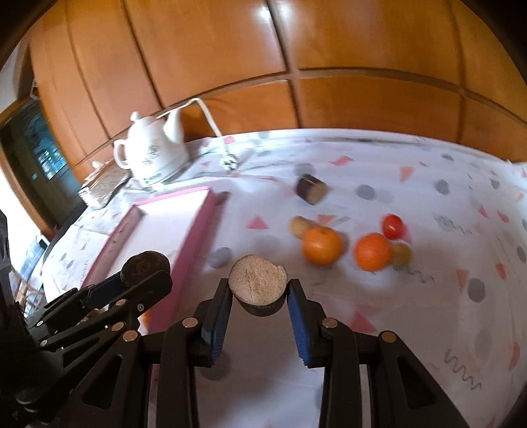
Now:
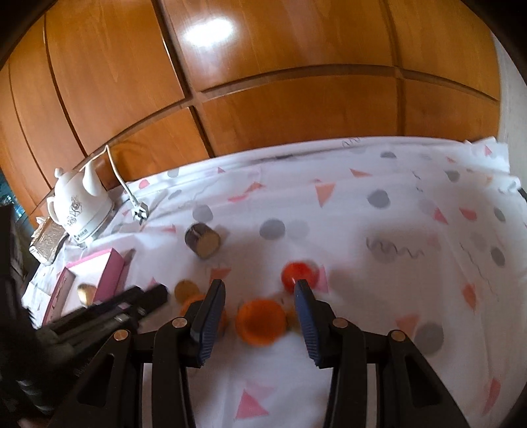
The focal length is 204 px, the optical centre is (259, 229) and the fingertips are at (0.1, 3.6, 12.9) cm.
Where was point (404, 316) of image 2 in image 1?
[459, 269]
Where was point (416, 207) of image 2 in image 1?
[467, 200]
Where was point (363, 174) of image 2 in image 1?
[430, 167]
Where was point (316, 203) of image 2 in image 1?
[397, 180]
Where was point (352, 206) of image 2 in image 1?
[423, 188]
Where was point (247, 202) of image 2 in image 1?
[344, 168]
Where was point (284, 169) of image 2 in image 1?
[368, 150]
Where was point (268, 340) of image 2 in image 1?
[374, 268]
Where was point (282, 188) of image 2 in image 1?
[374, 162]
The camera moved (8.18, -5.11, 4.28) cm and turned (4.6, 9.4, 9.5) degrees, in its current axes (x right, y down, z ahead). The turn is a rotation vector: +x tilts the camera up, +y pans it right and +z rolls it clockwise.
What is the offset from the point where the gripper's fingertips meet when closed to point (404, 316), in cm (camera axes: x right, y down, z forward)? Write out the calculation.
Match in image 1: (459, 269)
Lens distortion: too large to triangulate
Estimated depth ≈ 12.6 cm
Right of the camera ≈ 12.1 cm
Down from the camera ≈ 7.2 cm
Offset = (right, down, depth) - fingertips = (12.1, 7.2, 12.6) - (0.1, 3.6, 12.9) = (12.0, 3.6, -0.3) cm
Between the fingers? no
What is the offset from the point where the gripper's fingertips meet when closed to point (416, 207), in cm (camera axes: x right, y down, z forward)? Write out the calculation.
Match in image 1: (467, 200)
Lens distortion: too large to triangulate
Estimated depth ≈ 19.6 cm
Right of the camera ≈ 19.6 cm
Down from the camera ≈ -2.7 cm
Offset = (right, down, depth) - fingertips = (19.6, -2.7, 19.6) - (0.1, 3.6, 12.9) = (19.5, -6.3, 6.7) cm
Between the fingers? no
